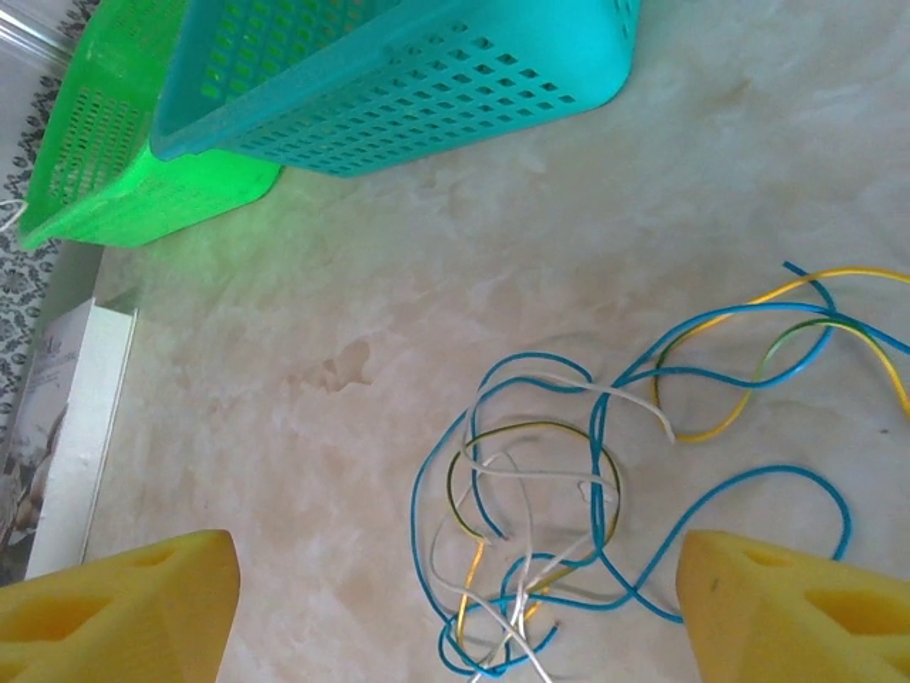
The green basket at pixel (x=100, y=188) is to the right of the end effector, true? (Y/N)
N
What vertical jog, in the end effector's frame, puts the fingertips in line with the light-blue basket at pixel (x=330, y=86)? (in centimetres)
Shift 7.0 cm up.
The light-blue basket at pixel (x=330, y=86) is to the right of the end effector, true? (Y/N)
N
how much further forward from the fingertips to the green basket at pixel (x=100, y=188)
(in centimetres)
30.9 cm along the approach axis.
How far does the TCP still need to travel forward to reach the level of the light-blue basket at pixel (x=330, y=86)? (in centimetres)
Around 14.1 cm forward.
